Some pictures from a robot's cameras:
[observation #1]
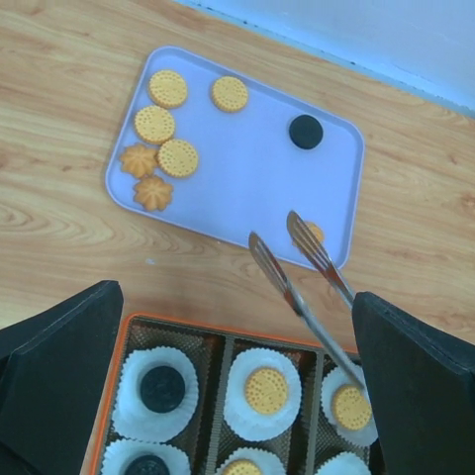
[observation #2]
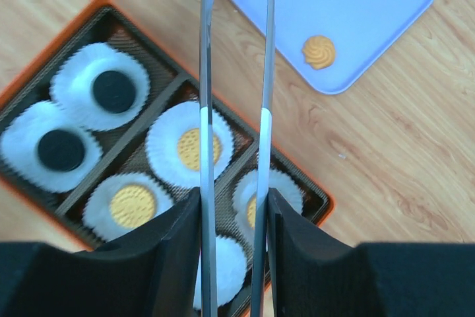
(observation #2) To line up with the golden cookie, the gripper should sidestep right.
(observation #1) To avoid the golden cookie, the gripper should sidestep right.
